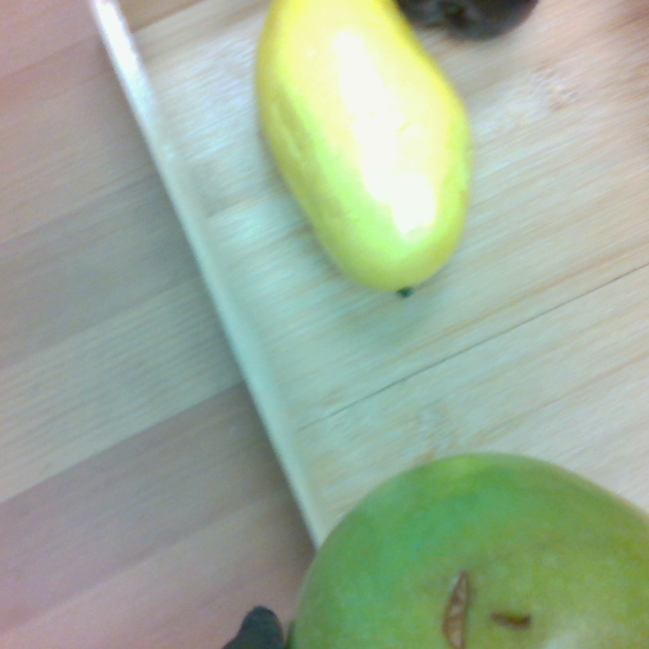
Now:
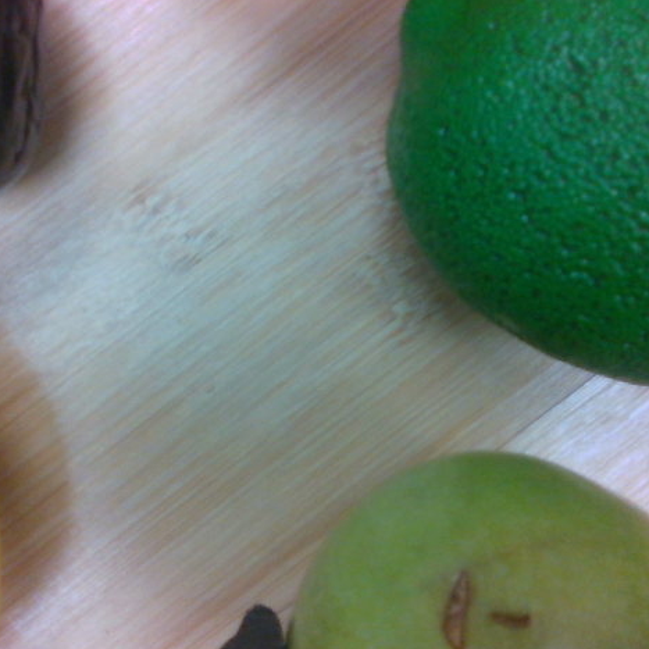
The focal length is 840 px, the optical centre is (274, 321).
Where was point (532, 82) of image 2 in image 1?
out of view
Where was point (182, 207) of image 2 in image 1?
[561, 77]
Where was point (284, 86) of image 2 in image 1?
[623, 29]
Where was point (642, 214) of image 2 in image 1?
out of view
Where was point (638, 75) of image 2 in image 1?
out of view
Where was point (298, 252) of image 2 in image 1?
[616, 112]
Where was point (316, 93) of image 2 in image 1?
[639, 36]
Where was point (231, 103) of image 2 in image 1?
[595, 32]
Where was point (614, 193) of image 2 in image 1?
out of view
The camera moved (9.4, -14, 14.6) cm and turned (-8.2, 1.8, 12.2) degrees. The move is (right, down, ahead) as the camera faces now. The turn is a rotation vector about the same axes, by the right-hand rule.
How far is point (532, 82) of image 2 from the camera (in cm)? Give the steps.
Same point in image 1: out of view, so can't triangulate
Depth ≈ 12.4 cm
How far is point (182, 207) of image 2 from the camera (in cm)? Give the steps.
Same point in image 1: (561, 77)
Lens distortion: small
Without the rotation = (561, 77) rotated by (8.2, -1.8, -12.2) degrees = (474, -113)
Shift in y = -113 - 207 = -320 px
Pixels from centre = -113 - 321 = -434 px
Depth = (focal length · move down - pixels from centre · move ahead) / shift = (840 · (-14) - (-434) · 14.6) / (-320) = (-11760 - (-6336.4)) / (-320) = -5423.6 / (-320) = 16.9 cm
